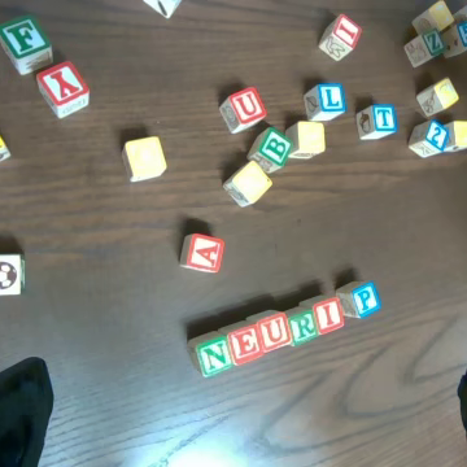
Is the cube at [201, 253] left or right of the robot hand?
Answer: left
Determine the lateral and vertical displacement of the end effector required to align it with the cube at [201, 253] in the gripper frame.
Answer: left by 45 millimetres; down by 109 millimetres
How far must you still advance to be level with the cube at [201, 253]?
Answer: 260 millimetres
